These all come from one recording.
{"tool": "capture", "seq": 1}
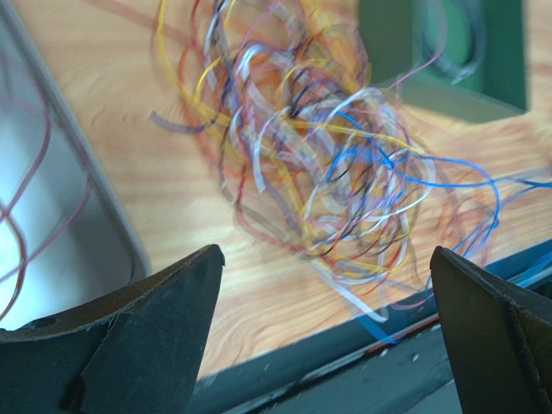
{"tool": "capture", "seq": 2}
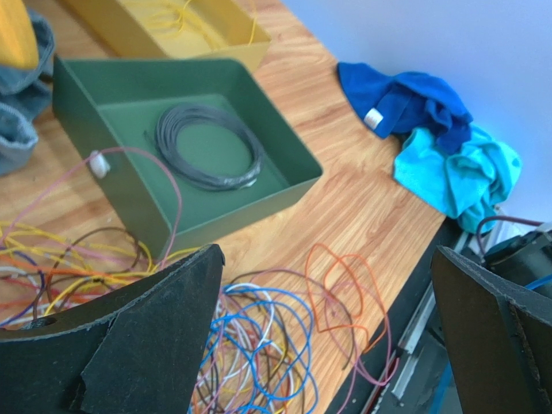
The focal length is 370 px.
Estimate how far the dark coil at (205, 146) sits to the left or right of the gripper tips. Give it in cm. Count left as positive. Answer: 13.9
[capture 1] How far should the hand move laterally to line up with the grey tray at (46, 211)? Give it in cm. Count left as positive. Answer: 14.8
